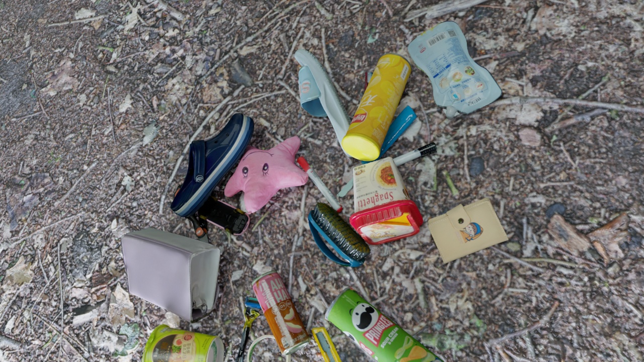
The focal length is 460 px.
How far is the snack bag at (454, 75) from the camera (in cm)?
87.9
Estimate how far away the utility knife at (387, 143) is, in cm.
89.9
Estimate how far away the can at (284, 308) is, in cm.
86.1
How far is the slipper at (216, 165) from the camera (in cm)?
95.9
